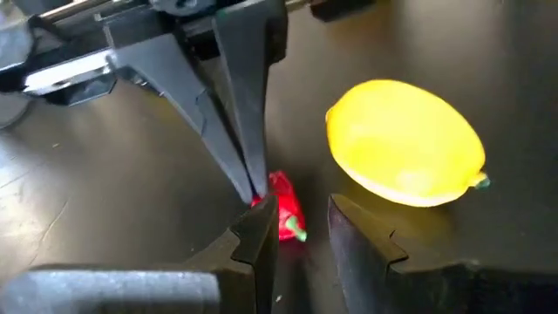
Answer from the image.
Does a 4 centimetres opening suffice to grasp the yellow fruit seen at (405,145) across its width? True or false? False.
